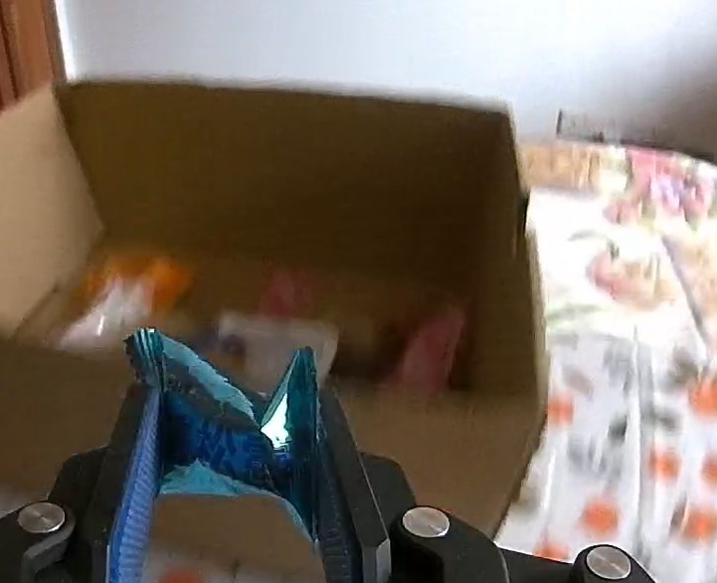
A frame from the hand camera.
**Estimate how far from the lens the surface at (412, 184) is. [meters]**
0.365 m

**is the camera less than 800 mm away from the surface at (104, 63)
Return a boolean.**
False

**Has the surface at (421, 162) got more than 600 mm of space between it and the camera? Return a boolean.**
False

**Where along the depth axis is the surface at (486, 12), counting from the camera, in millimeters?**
1755 mm

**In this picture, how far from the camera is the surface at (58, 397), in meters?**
0.182 m

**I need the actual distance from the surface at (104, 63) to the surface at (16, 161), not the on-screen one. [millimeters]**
2014 mm

